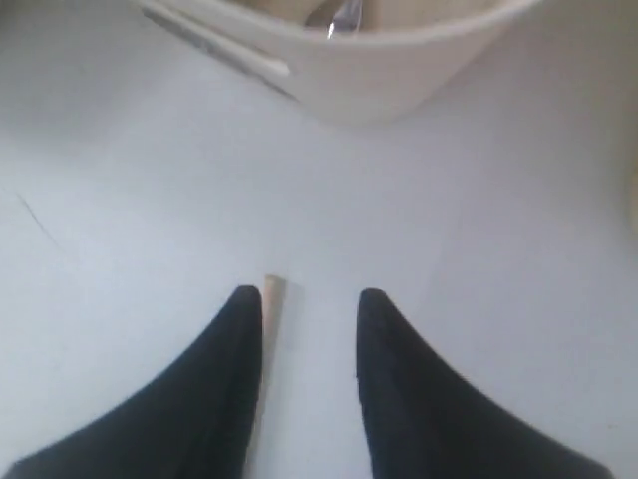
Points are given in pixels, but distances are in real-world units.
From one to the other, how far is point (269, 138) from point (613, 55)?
16.9 centimetres

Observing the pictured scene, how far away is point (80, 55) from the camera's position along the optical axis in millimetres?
252

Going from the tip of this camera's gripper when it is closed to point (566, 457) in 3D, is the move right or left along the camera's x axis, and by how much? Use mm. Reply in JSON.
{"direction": "right", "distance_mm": 32}

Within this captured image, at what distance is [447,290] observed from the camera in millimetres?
228

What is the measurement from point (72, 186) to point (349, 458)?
185 mm

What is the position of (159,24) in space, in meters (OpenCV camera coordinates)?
(-0.081, -0.099, 0.252)

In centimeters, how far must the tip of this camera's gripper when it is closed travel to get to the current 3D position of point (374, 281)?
11.4

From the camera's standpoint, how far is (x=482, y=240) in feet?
0.755

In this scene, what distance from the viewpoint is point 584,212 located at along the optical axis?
0.229 metres

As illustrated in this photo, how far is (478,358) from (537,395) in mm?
30

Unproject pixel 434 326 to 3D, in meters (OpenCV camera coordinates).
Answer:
(0.053, 0.049, 0.227)

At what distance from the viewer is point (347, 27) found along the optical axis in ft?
0.794

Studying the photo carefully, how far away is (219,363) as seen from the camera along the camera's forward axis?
0.091 meters

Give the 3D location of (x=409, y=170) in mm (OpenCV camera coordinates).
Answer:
(44, -24, 235)

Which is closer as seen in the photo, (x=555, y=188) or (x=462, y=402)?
(x=462, y=402)

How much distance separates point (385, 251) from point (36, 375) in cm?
17.6

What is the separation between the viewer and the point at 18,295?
0.789ft

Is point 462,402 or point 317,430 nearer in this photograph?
point 462,402

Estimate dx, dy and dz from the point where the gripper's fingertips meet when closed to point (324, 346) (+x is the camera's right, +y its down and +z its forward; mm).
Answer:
(3, 27, 108)

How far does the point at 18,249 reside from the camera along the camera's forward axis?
0.243 m

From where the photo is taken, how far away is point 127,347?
9.14 inches

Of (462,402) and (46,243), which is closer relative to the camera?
(462,402)

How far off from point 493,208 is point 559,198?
0.030 m

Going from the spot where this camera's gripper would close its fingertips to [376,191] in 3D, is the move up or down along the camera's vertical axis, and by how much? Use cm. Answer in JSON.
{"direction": "up", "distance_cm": 4.6}

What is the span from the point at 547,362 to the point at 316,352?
0.104m
